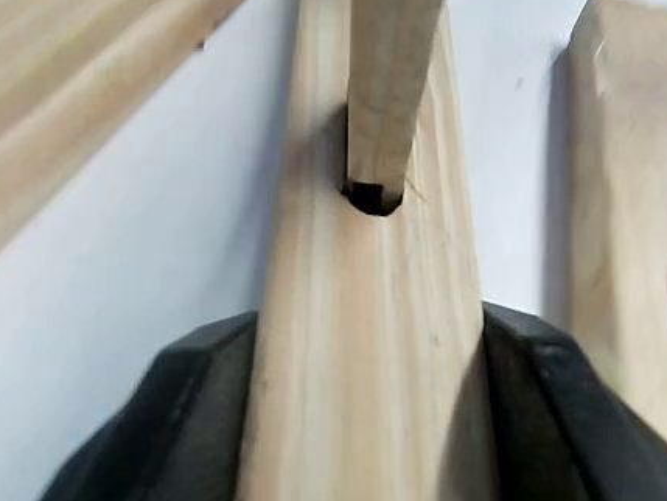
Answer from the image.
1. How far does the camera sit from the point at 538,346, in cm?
6.8 centimetres
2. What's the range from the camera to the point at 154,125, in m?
0.151 metres
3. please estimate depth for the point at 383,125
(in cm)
8.0 centimetres
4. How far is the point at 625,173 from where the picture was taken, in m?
0.116 metres
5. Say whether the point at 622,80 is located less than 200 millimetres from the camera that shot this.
yes
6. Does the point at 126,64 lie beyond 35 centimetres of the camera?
no
